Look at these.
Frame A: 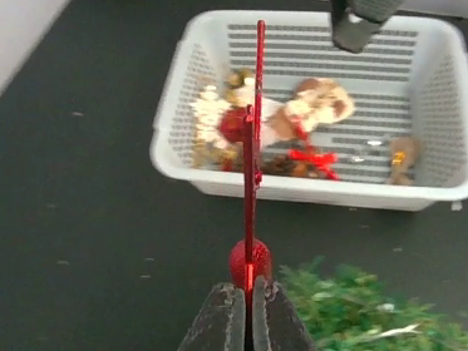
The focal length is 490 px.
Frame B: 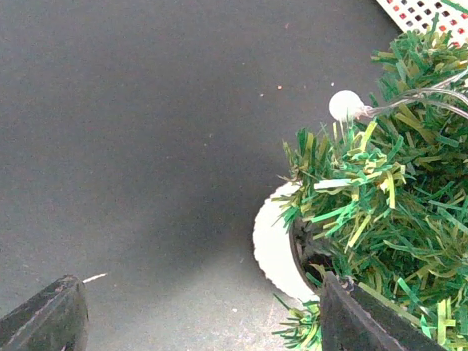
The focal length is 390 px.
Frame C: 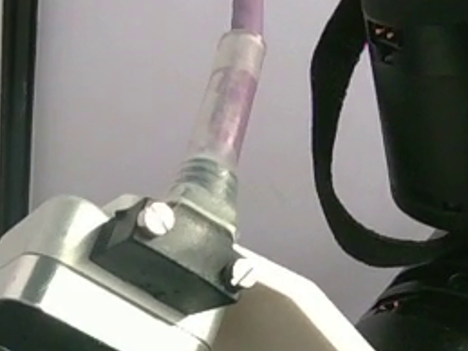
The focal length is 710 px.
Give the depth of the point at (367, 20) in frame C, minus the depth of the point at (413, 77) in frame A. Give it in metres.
-0.487 meters.

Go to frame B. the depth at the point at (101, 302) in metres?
0.258 meters.

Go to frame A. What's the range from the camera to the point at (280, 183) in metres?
0.507 meters.

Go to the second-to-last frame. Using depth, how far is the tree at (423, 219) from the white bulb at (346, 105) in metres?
0.090 meters.

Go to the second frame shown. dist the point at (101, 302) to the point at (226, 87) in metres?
0.193 meters.

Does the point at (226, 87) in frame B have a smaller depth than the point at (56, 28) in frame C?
Yep.

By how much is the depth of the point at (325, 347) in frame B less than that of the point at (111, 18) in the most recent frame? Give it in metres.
0.702 meters.

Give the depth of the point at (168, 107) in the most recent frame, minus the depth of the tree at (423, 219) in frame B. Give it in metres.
0.679 meters.

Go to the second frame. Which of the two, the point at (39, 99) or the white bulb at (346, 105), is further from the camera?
The point at (39, 99).

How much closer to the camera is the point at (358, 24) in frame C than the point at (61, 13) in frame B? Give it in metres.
0.099 meters.

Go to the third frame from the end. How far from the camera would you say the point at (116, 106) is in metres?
0.718 meters.

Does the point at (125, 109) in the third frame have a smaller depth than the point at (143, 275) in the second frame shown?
Nope.

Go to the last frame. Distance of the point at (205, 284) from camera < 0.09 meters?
Nope.

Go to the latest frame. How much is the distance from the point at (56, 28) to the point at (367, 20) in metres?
0.700 meters.

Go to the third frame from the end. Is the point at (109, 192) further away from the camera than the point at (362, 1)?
Yep.

